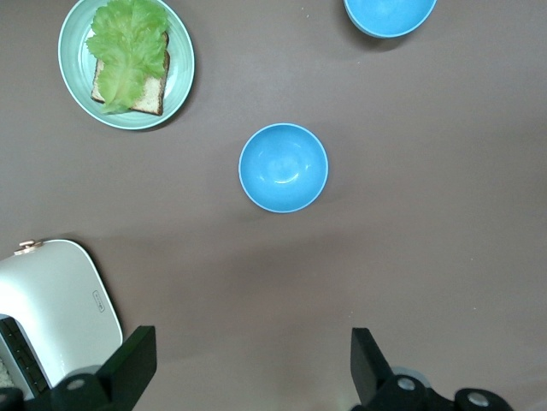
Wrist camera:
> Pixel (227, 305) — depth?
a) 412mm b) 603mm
b
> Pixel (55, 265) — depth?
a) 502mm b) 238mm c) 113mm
a
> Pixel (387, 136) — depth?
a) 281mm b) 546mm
b
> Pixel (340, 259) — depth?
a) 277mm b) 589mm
b
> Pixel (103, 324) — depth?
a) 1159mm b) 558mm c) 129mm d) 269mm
b
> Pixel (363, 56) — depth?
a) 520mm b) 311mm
a
